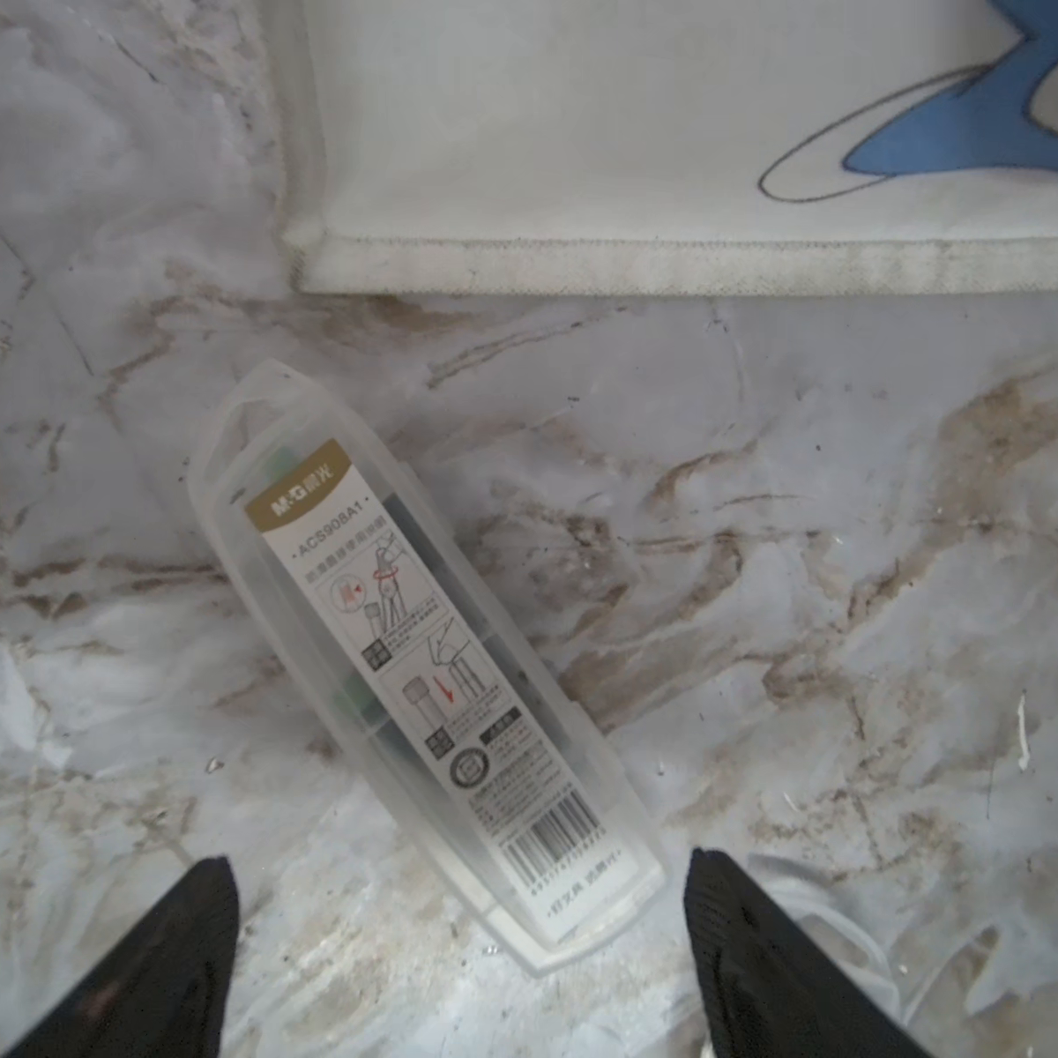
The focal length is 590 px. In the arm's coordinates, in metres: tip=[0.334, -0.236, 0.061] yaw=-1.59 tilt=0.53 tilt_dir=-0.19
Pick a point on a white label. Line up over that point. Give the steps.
White label: at (374, 592)
Spot straight below the gripper: (453, 806)
Offset right in the picture ≈ -0.017 m
Offset up in the picture ≈ 0.044 m
Picture right, in the arm's axes = (cos(yaw), sin(yaw)) = (cos(-1.59), sin(-1.59)) = (-0.019, -1.000)
Picture up, in the arm's axes = (-sin(yaw), cos(yaw)) = (1.000, -0.019)
Move = offset right × picture right + offset up × picture up = -0.017 × (-0.019, -1.000) + 0.044 × (1.000, -0.019) = (0.044, 0.016) m
New position = tip + move = (0.334, -0.236) + (0.044, 0.016) = (0.378, -0.220) m
Distance to move = √(0.044² + 0.016²) = 0.047 m
Lined up before the move (within 0.02 m)? 0.047 ≥ 0.02, so no
